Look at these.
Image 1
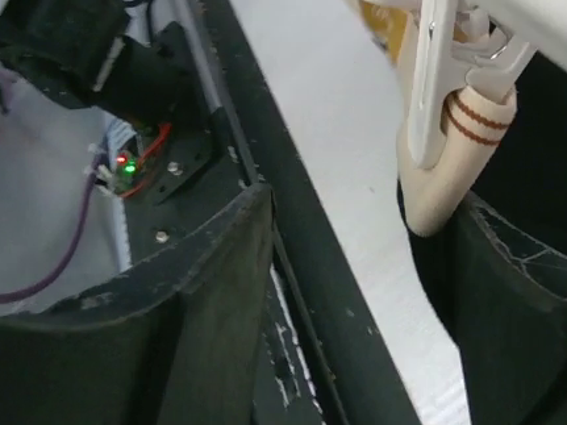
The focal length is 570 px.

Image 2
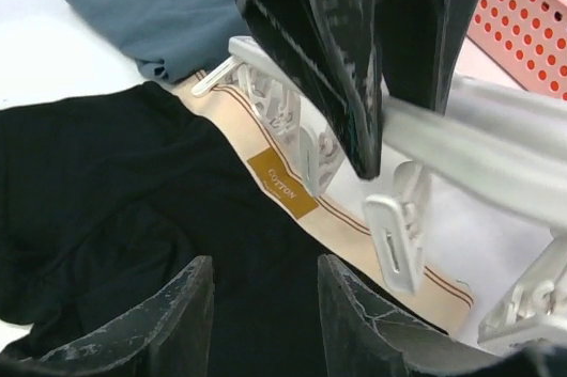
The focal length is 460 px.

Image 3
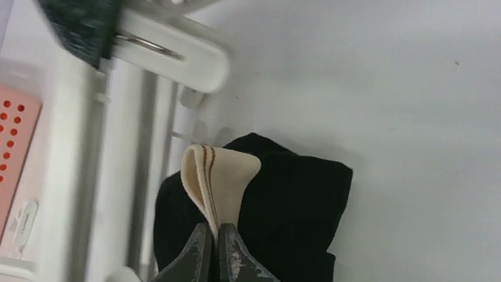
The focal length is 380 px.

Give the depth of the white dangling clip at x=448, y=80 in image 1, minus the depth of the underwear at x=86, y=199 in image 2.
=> -8.2 inches.
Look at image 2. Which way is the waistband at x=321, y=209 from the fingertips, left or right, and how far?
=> Right 1.5 inches.
